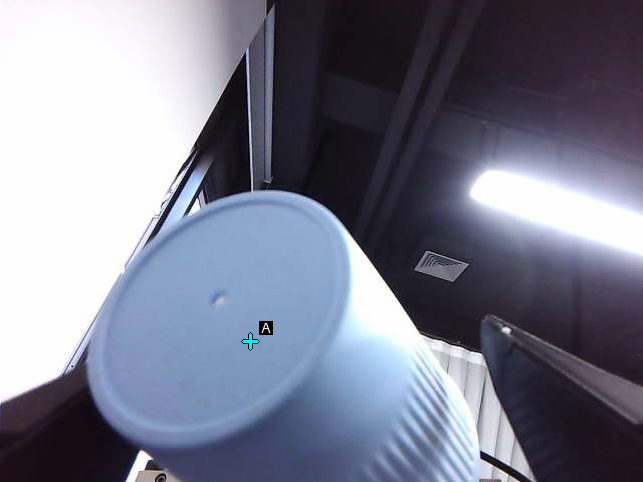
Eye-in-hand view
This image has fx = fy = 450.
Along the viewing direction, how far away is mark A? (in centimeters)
7.6 cm.
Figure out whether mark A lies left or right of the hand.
Left.
